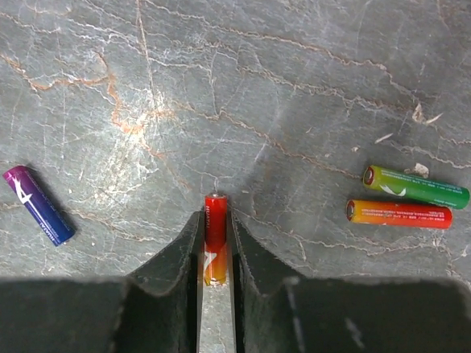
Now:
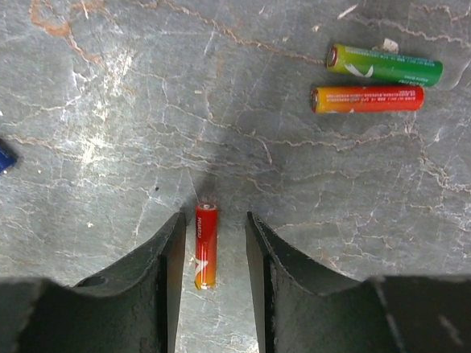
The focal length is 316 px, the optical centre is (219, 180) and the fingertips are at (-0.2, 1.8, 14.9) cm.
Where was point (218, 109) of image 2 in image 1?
[262, 208]
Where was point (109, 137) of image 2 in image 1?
[161, 222]
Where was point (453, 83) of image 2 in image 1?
out of view
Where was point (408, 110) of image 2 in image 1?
[437, 228]
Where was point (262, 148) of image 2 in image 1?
[298, 246]
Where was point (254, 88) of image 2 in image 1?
[295, 193]
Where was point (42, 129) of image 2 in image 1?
[103, 208]
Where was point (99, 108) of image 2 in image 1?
[156, 196]
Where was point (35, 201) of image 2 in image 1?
[84, 270]
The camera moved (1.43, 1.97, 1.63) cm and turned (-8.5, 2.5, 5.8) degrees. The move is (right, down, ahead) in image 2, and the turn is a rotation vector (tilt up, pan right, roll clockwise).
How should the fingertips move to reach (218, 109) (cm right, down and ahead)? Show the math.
In image 1: (262, 208)
Lens distortion: small
Corrected for the turn = (262, 208) rotated by (8.5, -2.5, -5.8) degrees = (248, 157)
Shift in y = 157 − 109 = 48 px
Pixels from centre = 157 − 180 = -23 px
Depth = (focal length × move down − pixels from centre × move ahead) ÷ shift = (316 × 1.97 − (-23) × 1.63) ÷ 48 = (622.52 − (-37.49)) ÷ 48 = 660.01 ÷ 48 = 13.8 cm
Right of the camera = (x − centre x) × depth ÷ focal length = (218 − 219) × 13.8 ÷ 316 = 0.0 cm
Down from the camera = (y − centre y) × depth ÷ focal length = (109 − 180) × 13.8 ÷ 316 = -3.1 cm
From the fingertips = (right, down, depth) − fingertips = (0.0, -3.1, 13.8) − (-0.2, 1.8, 14.9) = (0.2, -4.9, -1.1) cm
Between the fingers? no
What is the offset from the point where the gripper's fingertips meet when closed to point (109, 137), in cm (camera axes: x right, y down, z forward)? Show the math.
In image 1: (161, 222)
Lens distortion: small
Corrected for the turn = (161, 222) rotated by (8.5, -2.5, -5.8) degrees = (149, 181)
Shift in y = 181 − 137 = 44 px
Pixels from centre = 181 − 180 = 1 px
Depth = (focal length × move down − pixels from centre × move ahead) ÷ shift = (316 × 1.97 − 1 × 1.63) ÷ 44 = (622.52 − 1.63) ÷ 44 = 620.89 ÷ 44 = 14.1 cm
Right of the camera = (x − centre x) × depth ÷ focal length = (109 − 219) × 14.1 ÷ 316 = -4.9 cm
Down from the camera = (y − centre y) × depth ÷ focal length = (137 − 180) × 14.1 ÷ 316 = -1.9 cm
From the fingertips = (right, down, depth) − fingertips = (-4.9, -1.9, 14.1) − (-0.2, 1.8, 14.9) = (-4.7, -3.7, -0.8) cm
Between the fingers? no
